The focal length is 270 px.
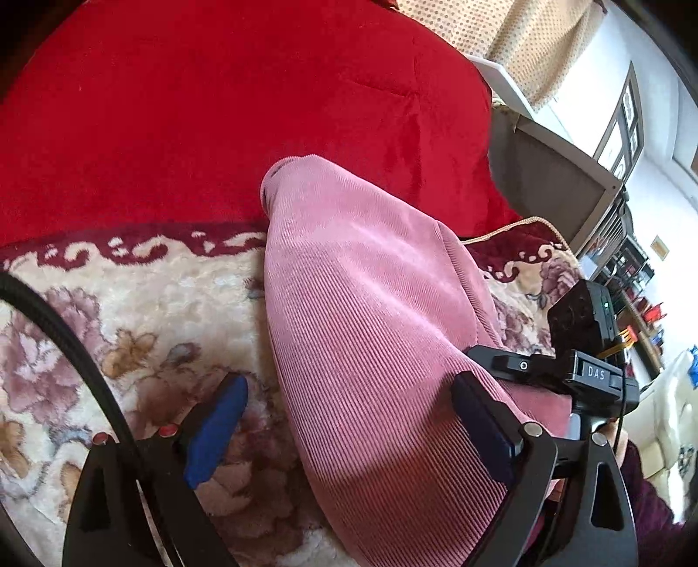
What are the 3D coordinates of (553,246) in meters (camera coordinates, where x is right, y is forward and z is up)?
(0.489, 0.487, 0.128)

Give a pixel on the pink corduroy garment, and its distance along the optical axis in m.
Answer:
(375, 332), 0.127 m

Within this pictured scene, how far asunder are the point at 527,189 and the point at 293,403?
99.5 cm

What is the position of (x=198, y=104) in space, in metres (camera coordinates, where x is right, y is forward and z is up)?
(-0.215, 0.261, 0.282)

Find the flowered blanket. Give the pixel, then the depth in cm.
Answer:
(131, 314), 17.0 cm

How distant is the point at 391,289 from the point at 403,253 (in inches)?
1.77

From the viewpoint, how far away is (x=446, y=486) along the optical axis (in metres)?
0.09

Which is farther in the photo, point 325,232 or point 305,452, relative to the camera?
point 325,232

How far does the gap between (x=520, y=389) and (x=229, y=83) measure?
1.636ft

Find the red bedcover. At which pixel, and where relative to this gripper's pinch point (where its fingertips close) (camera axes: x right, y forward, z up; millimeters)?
(218,109), offset (-185, 149, 309)

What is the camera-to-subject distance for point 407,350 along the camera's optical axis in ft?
0.40

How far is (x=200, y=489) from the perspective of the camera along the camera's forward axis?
0.11 meters

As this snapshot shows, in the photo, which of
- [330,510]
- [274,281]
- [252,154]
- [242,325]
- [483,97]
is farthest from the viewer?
[483,97]

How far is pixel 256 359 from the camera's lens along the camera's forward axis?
0.18 meters

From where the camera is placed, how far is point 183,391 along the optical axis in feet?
0.48

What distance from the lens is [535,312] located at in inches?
17.68

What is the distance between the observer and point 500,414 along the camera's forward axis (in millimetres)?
76

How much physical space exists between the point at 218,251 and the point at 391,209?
174 millimetres

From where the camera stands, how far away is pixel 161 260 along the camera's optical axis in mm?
216

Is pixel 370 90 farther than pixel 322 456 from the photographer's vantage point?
Yes
